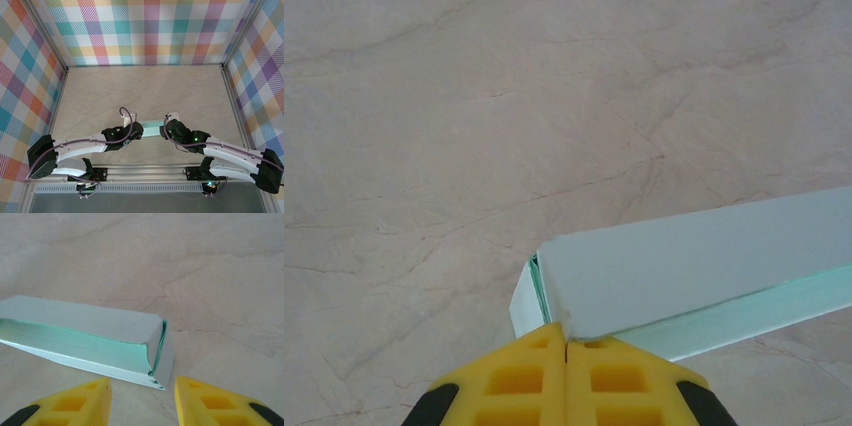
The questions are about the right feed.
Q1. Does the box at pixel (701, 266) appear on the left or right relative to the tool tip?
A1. right

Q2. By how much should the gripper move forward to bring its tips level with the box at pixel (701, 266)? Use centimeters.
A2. 1.6

